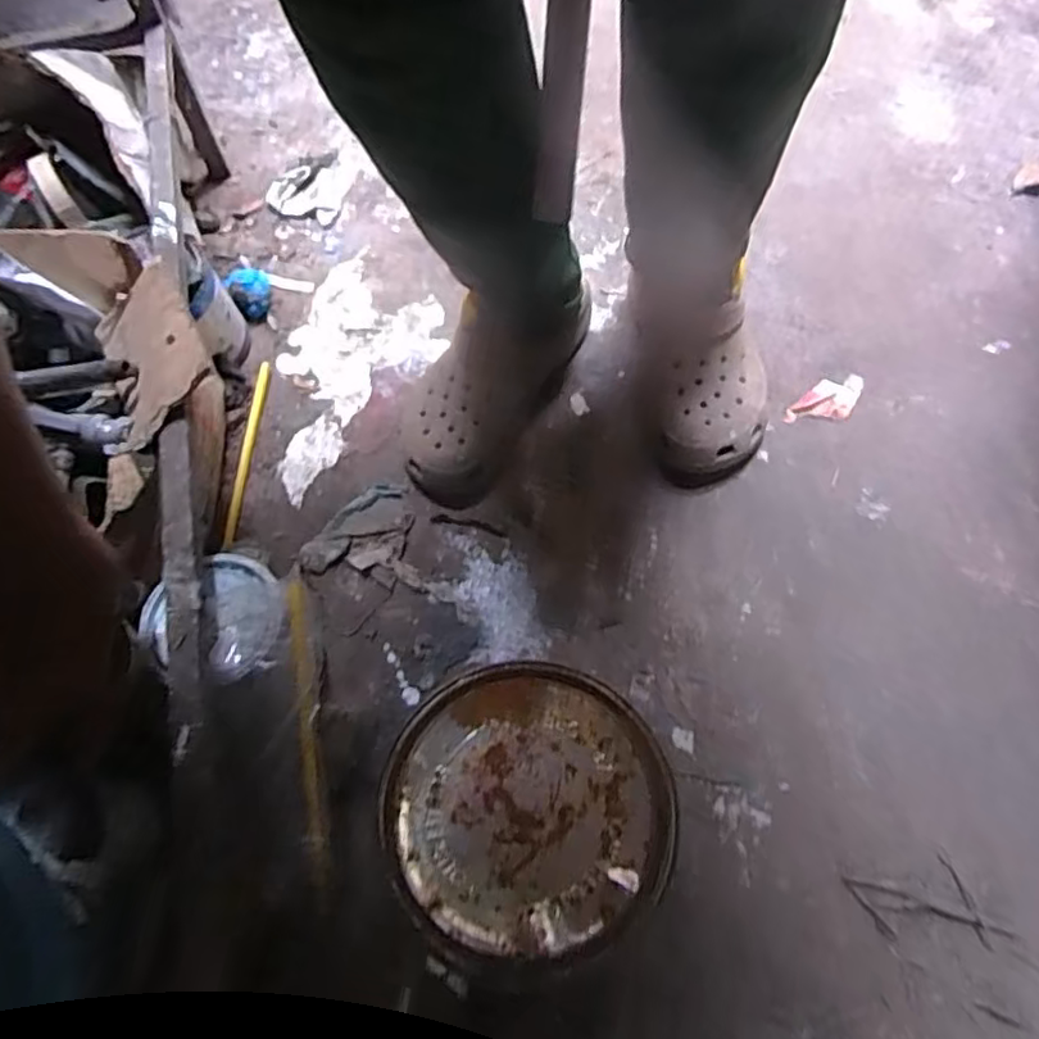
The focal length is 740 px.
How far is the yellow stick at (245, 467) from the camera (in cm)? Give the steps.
Endpoints: (266, 361), (225, 550)
Actual span ≈ 20.1 cm
Span in pixels = √((266 - 225)² + (550 - 361)²) = 193 px
Depth = focal length · actual span / span in pixels = 740 · 20.1 / 193 = 77.1 cm
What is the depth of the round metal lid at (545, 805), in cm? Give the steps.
Endpoints: (528, 659), (528, 987)
Actual span ≈ 18.0 cm
Span in pixels = 987 - 659 = 328 px
Depth = focal length · actual span / span in pixels = 740 · 18.0 / 328 = 40.6 cm
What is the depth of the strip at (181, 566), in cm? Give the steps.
Endpoints: (171, 421), (189, 739)
Actual span ≈ 21.8 cm
Span in pixels = √((189 - 171)² + (739 - 421)²) = 319 px
Depth = focal length · actual span / span in pixels = 740 · 21.8 / 319 = 50.6 cm
